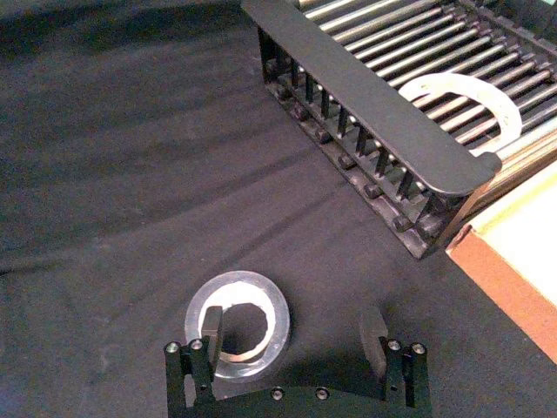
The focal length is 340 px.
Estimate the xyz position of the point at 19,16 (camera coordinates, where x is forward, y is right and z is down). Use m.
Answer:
(0.435, -0.333, -0.252)

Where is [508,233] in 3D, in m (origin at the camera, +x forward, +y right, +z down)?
(0.230, 0.154, 0.013)

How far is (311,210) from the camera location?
25.2 centimetres

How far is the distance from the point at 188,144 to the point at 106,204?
0.083m

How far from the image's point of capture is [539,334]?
0.191 m

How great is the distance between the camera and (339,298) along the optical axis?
217 millimetres

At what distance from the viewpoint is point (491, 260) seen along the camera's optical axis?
7.68 inches

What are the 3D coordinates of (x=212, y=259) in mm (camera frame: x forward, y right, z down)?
(238, -47, 32)

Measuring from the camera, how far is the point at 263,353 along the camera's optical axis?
0.592 feet

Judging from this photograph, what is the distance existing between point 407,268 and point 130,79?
0.321m

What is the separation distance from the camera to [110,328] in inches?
8.60

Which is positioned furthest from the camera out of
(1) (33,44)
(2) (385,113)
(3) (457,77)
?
(1) (33,44)

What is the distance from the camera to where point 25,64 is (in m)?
0.381

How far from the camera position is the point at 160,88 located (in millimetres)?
339

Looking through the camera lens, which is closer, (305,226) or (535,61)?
(305,226)

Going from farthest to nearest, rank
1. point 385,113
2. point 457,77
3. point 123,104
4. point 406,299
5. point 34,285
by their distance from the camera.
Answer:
point 123,104, point 457,77, point 34,285, point 406,299, point 385,113

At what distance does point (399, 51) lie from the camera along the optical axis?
323mm

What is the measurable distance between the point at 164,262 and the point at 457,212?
0.186 metres

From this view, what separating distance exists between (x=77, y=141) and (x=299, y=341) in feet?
0.869

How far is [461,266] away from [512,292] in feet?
0.107

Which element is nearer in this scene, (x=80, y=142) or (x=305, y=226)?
(x=305, y=226)

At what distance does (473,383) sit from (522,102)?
232 mm

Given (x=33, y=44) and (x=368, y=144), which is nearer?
(x=368, y=144)
